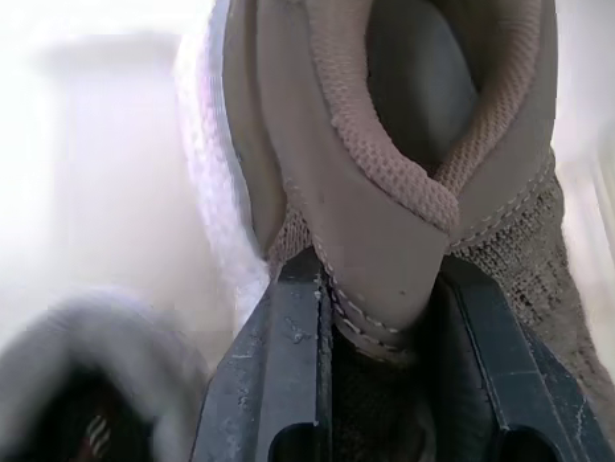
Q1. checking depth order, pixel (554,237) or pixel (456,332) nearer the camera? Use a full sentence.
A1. Between pixel (554,237) and pixel (456,332), the one that comes first in depth is pixel (456,332).

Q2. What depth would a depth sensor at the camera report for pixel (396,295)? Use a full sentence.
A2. Pixel (396,295) appears at a camera distance of 2.9 inches.

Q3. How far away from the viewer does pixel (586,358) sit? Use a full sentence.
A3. Looking through the camera, pixel (586,358) is about 3.6 inches away.

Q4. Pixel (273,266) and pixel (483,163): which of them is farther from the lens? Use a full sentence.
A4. Comparing how far pixel (273,266) and pixel (483,163) are from the camera, the farther is pixel (273,266).

